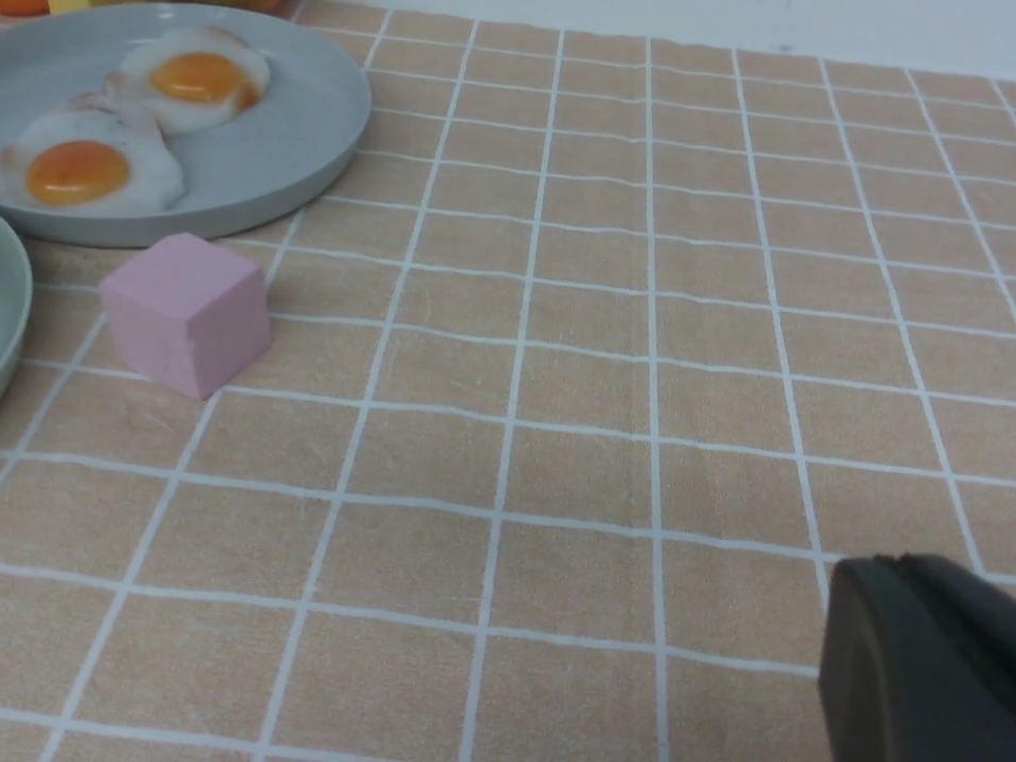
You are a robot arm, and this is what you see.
<question>Set the gripper width for the pink block at pixel (x=183, y=297): how wide is it? (Unit: inches) A rough figure will do.</question>
<answer>The width across the pink block at pixel (x=183, y=297) works out to 2in.</answer>
<question>From this vantage point, how far off is the pink block at pixel (x=183, y=297)? (Unit: inches) A rough figure will do.</question>
<answer>The depth of the pink block at pixel (x=183, y=297) is 12in.</answer>
